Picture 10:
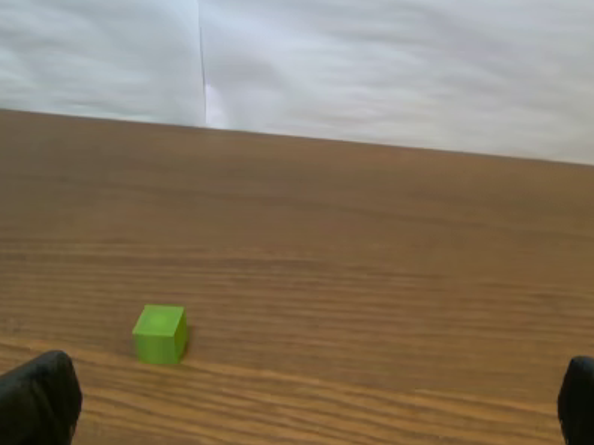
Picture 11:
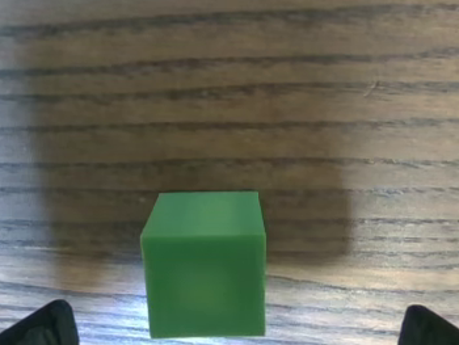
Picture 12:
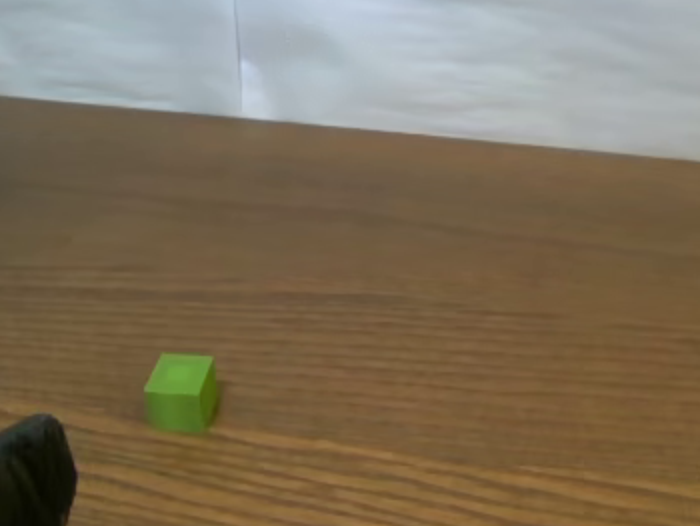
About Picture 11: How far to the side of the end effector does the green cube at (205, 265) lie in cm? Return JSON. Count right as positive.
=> {"right_cm": -0.7}
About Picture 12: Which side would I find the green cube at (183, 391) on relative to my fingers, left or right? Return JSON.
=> {"estimate": "left"}
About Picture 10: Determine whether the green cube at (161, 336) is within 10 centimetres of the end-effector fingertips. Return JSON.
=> {"estimate": false}
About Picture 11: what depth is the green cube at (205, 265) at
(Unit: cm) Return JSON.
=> {"estimate_cm": 9.0}
